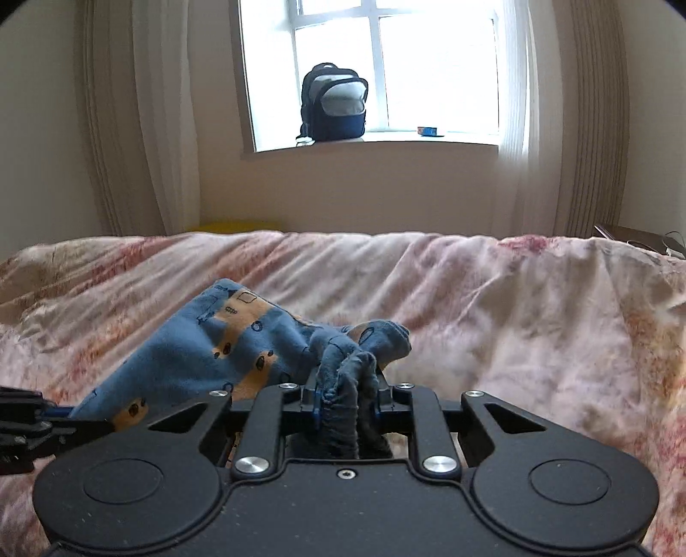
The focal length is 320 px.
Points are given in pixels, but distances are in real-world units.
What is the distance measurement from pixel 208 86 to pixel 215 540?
1.930 m

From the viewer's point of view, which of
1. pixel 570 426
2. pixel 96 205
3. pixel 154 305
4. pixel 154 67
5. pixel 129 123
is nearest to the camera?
pixel 570 426

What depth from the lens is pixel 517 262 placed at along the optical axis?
328 millimetres

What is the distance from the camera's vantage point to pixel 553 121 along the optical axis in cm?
100.5

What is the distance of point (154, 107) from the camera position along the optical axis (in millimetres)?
1359

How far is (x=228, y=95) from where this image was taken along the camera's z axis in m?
1.389

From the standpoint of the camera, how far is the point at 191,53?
1247 millimetres

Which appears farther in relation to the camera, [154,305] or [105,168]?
[105,168]

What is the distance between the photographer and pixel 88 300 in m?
0.384

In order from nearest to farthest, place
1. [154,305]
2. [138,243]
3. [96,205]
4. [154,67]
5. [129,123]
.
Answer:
[154,305] → [138,243] → [154,67] → [129,123] → [96,205]

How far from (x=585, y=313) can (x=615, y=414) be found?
0.121 m

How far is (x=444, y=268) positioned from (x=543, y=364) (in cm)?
15.2

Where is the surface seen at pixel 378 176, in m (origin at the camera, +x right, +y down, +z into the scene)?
(0.139, -0.579, 1.479)

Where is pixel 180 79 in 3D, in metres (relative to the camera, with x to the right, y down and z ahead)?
(-0.918, -1.179, 1.270)

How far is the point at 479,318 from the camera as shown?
28.7 centimetres

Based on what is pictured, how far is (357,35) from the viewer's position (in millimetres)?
1678

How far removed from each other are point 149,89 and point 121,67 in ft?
1.303

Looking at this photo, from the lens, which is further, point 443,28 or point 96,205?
point 96,205

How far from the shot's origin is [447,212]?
148.7 cm

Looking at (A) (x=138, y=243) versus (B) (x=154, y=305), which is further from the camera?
(A) (x=138, y=243)

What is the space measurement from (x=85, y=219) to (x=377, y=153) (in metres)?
2.049

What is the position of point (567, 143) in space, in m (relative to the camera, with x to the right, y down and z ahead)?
(0.927, -0.652, 1.021)

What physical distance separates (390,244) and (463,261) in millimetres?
96
